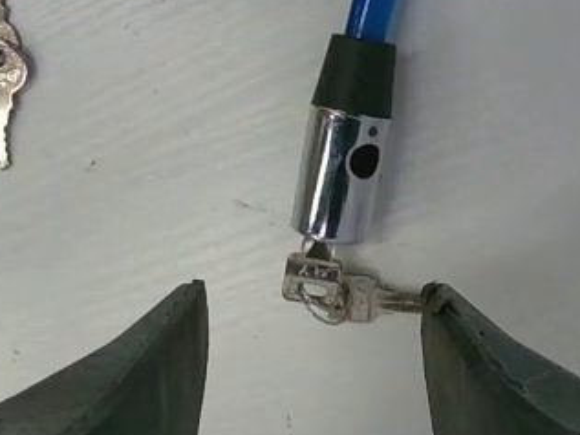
<question>How far away from the viewer does the surface at (198, 348) sit, in cm?</question>
<answer>about 13.5 centimeters</answer>
<question>How far away from the viewer does the surface at (185, 128) sit, in cm?</question>
<answer>about 23.8 centimeters</answer>
<question>How far away from the viewer does the surface at (430, 64) sit, in cm?</question>
<answer>about 21.9 centimeters</answer>
<question>How far away from the viewer does the surface at (194, 401) sit, in cm?</question>
<answer>about 12.9 centimeters</answer>
